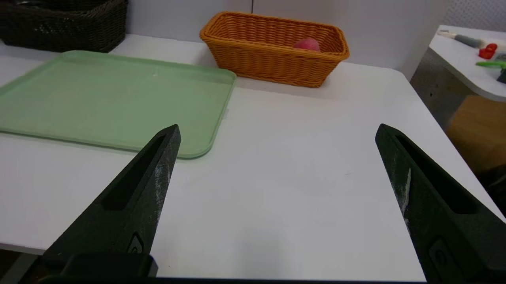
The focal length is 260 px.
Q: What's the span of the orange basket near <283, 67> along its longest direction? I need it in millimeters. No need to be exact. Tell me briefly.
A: About 267 millimetres, I think.
